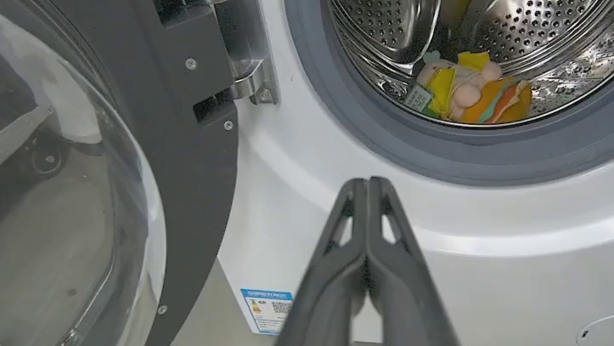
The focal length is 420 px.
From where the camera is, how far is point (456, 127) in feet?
1.452

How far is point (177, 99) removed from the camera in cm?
29.4

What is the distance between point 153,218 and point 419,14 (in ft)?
1.853

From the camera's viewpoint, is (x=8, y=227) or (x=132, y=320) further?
(x=8, y=227)

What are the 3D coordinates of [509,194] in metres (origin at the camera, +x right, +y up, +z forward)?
(0.196, -0.021, 0.381)

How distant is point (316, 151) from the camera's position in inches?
16.09

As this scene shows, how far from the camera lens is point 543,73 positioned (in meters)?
0.609

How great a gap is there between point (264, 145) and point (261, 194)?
0.056m

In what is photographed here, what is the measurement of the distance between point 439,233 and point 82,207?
319 millimetres

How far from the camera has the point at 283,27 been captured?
33.7 cm

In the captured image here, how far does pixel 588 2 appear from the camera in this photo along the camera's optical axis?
566 mm

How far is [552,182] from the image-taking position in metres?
0.362

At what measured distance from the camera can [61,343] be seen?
0.310 m

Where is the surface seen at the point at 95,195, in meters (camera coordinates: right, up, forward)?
(-0.133, -0.014, 0.286)

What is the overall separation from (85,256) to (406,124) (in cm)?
30.9

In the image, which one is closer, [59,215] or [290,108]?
[59,215]
